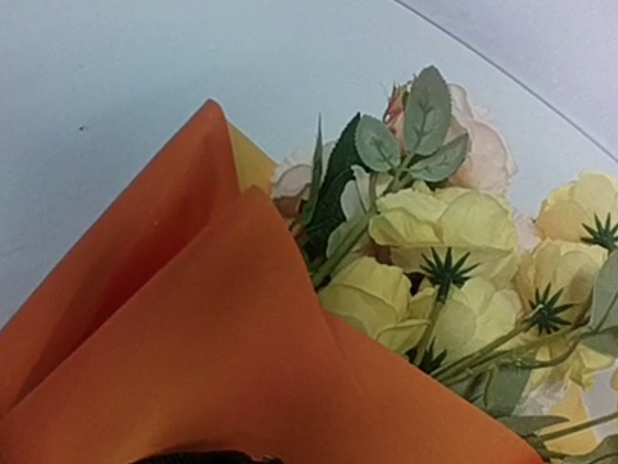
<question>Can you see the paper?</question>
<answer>Yes.</answer>
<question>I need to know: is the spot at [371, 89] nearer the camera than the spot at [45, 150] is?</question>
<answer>No.</answer>
